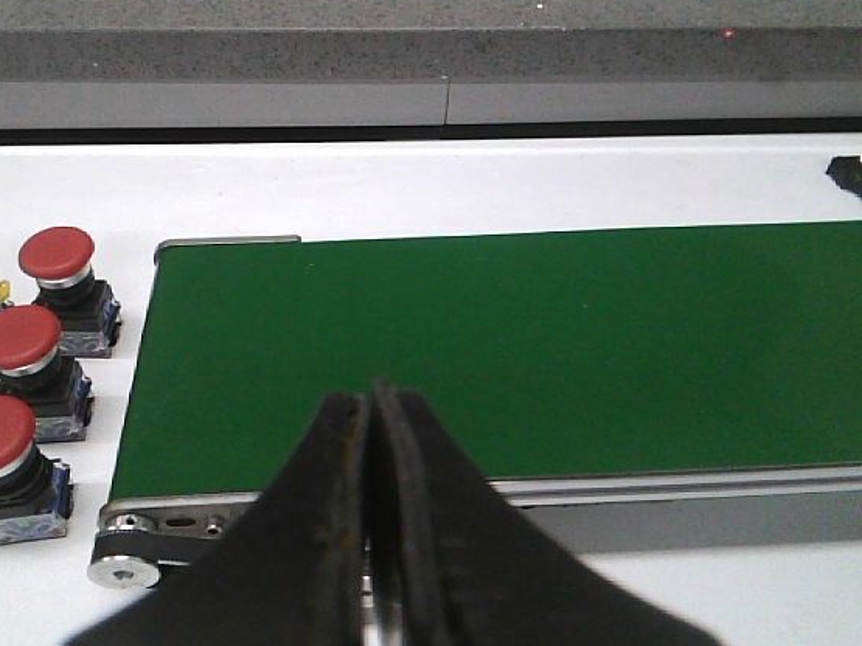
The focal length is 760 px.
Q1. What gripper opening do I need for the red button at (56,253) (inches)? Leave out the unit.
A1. 1.5

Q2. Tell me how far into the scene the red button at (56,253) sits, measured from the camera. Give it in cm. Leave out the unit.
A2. 40.4

